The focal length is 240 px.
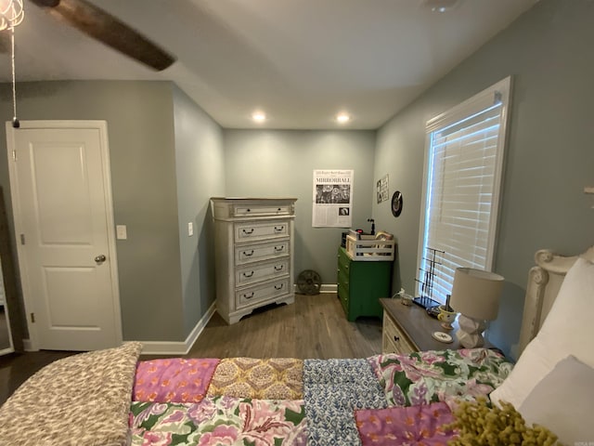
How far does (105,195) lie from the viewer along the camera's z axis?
6.77 feet

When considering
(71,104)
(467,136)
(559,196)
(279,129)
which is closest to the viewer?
(559,196)

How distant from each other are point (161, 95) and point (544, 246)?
2.74 metres

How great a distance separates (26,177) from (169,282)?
150 cm

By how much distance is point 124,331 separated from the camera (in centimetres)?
222

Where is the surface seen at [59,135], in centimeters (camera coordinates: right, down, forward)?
(-201, -74, 201)

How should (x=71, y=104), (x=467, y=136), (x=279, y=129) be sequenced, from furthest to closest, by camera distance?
(x=279, y=129) > (x=71, y=104) > (x=467, y=136)

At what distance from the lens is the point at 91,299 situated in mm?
2176

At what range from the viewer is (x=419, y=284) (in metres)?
2.21

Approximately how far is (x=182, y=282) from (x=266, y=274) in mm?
1062

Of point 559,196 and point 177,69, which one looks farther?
point 177,69

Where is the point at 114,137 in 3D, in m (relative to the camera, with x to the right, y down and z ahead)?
(-1.56, -0.73, 2.03)

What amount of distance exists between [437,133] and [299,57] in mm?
1288

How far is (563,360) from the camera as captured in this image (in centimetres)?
69

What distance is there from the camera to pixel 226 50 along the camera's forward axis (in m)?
1.56

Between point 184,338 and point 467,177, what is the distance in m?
2.73

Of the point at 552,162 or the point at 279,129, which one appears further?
the point at 279,129

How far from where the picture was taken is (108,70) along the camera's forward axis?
1.82 meters

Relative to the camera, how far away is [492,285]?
1.17 m

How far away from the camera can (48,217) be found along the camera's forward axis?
2.09 metres

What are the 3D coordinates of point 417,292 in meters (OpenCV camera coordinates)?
(1.13, 0.65, 2.23)

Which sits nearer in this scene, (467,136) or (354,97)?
(467,136)

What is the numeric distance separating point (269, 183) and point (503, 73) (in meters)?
2.73
